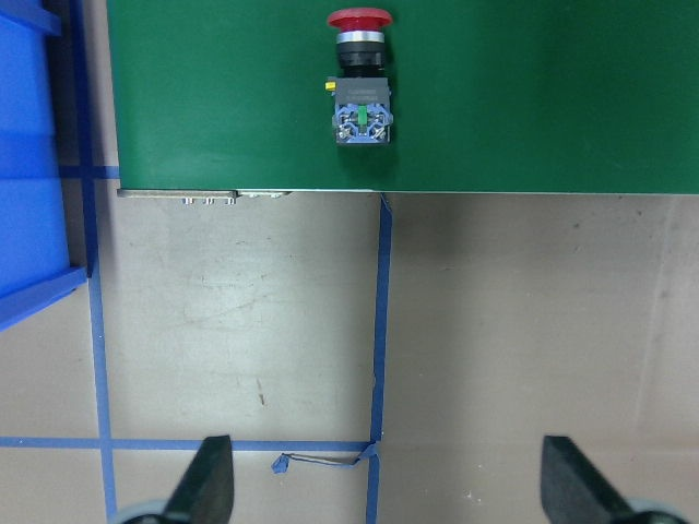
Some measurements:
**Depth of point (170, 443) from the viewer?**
45.0 centimeters

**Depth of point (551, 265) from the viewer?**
42.9 centimeters

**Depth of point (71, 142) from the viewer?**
39.6 centimeters

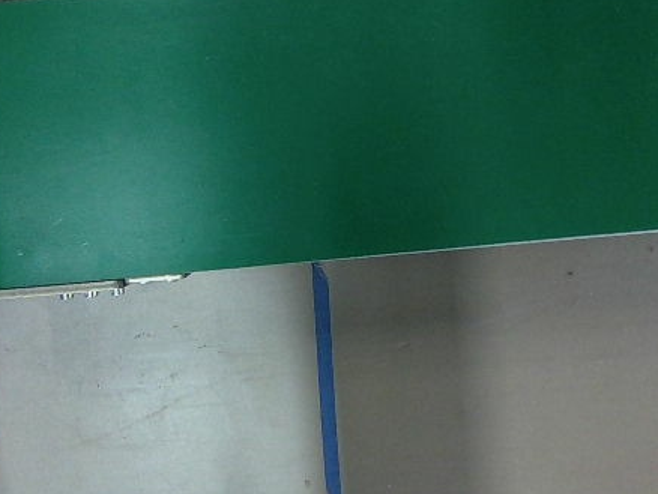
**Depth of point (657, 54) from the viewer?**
38.0 centimeters

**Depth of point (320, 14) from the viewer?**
36.8 centimeters

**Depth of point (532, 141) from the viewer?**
38.0 centimeters

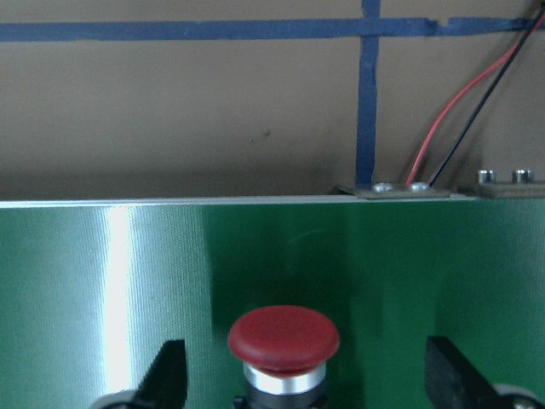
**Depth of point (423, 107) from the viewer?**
21.8 centimeters

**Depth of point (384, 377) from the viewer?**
16.4 centimeters

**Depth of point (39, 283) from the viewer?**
16.5 centimeters

